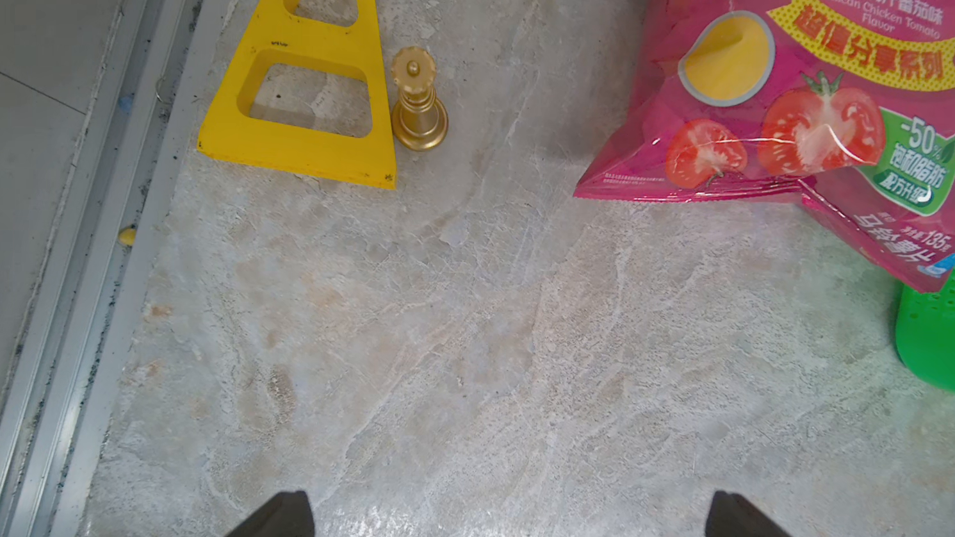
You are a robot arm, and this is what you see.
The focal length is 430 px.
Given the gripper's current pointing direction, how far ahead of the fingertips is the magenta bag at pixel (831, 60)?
14.3 cm forward.
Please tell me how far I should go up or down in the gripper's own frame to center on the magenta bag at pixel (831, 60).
Go 7.7 cm up.
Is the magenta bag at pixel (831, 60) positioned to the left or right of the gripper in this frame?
Going by the photo, right.
